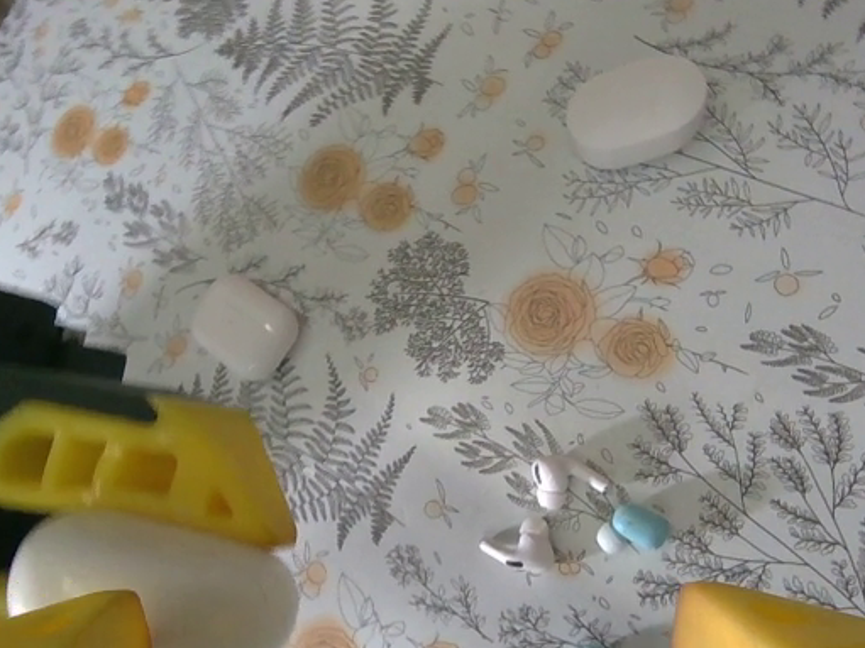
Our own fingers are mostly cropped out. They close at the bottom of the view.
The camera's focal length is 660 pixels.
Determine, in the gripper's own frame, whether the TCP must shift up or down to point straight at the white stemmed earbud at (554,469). Move down.
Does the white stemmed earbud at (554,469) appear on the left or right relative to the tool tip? Should be right.
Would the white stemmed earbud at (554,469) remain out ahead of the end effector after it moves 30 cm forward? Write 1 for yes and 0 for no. 0
